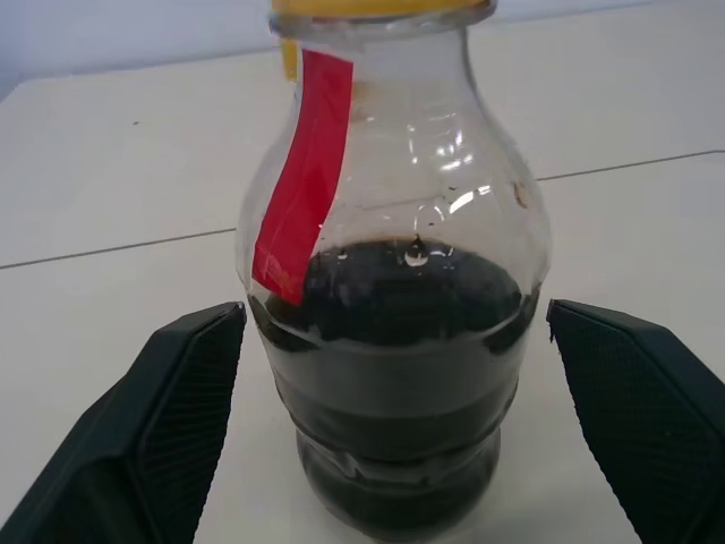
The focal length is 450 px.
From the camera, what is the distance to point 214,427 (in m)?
0.079

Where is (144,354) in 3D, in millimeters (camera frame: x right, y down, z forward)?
(-35, 13, 71)

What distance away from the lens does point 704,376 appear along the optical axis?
2.55 inches

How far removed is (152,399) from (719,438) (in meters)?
0.075

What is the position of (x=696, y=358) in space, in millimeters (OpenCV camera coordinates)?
(53, 13, 69)

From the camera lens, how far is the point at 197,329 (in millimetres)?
78

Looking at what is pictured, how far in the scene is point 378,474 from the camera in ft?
0.362

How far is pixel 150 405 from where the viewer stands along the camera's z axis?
0.200 ft

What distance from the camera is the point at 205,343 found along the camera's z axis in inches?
3.06

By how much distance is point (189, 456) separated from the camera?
69mm

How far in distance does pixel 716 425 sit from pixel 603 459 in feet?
0.089

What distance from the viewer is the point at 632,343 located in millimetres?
73

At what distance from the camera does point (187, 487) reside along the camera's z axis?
0.222 feet

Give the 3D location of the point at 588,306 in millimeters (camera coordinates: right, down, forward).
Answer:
(49, 7, 95)
